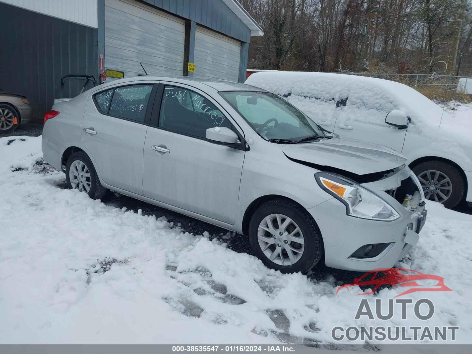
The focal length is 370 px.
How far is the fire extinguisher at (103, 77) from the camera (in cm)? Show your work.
Edges: (102, 70), (102, 83)
Physical span ≈ 31.3 cm
Span in pixels = 83 - 70 = 13 px
Distance = focal length × physical span / span in pixels = 370 × 31.3 / 13 = 890.8 cm
